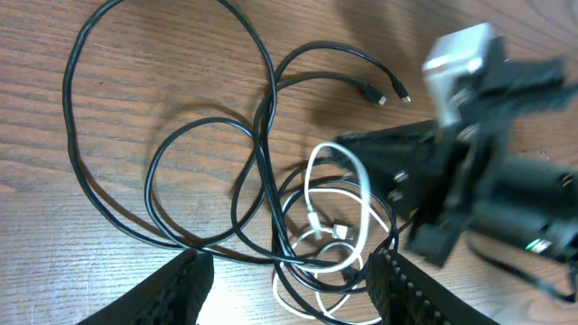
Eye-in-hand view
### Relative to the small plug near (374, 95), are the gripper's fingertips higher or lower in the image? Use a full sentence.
In the image, the gripper's fingertips appear lower than the small plug near (374, 95).

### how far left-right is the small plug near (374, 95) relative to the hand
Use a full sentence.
Taken left-right from the claw, the small plug near (374, 95) is located 8.5cm to the right.

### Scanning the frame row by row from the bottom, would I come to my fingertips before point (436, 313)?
No.

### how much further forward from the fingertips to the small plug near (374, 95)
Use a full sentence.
Along where the gripper points, the separation between its tips and the small plug near (374, 95) is 22.8cm.

